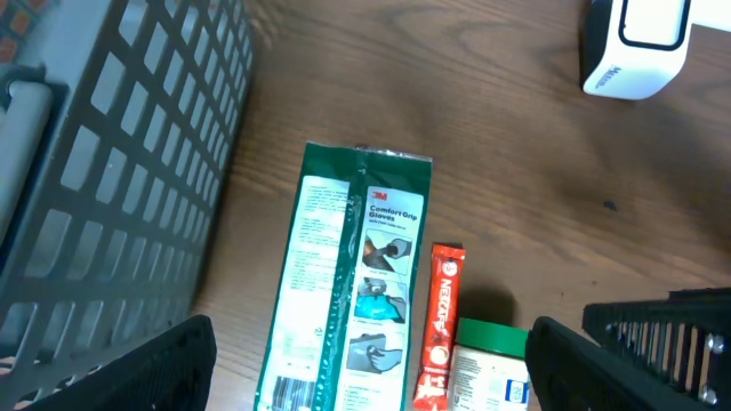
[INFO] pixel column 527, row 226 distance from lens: 40 cm
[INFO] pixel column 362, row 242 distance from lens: 37 cm
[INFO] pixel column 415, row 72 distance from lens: 44 cm
